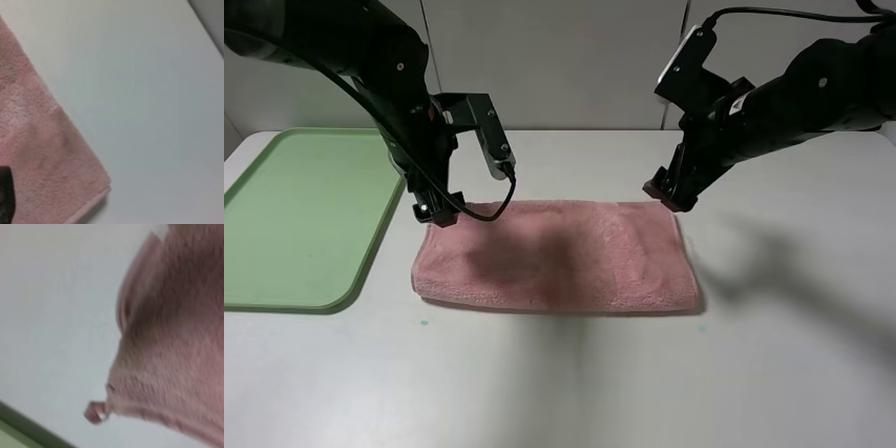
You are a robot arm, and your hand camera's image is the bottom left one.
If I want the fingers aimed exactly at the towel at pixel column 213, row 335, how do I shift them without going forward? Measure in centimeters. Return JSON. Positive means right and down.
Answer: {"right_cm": 4.3, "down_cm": -1.8}
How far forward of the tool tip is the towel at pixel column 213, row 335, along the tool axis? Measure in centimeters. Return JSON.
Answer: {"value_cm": 6.8}
